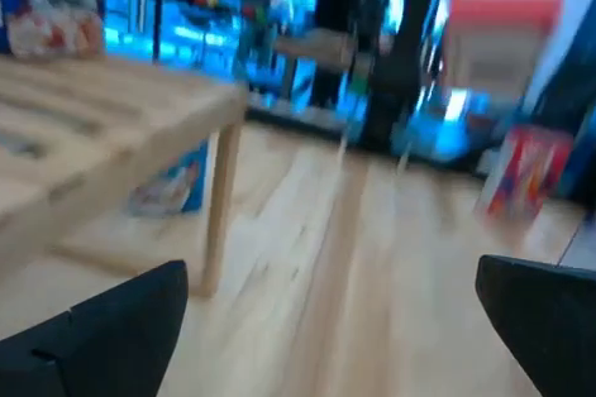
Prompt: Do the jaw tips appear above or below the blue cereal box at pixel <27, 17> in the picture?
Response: The jaw tips appear below the blue cereal box at pixel <27, 17> in the picture.

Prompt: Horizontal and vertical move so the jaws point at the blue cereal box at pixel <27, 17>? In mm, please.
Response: Go 141 mm left and 75 mm up.

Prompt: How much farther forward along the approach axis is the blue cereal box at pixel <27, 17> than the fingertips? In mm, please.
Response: Roughly 121 mm ahead of the tips.

